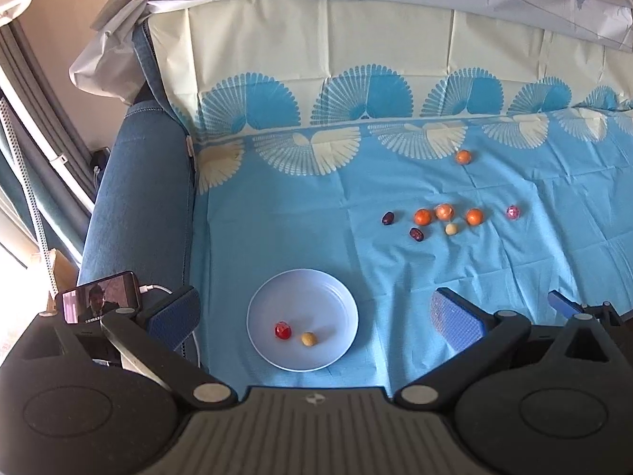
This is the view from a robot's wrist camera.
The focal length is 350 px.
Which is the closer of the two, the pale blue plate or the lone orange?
The pale blue plate is nearer the lens.
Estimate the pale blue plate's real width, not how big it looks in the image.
It's about 0.201 m across.
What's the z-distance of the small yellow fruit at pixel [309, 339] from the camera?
0.591 m from the camera.
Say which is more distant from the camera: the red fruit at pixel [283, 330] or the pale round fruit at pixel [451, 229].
The farther one is the pale round fruit.
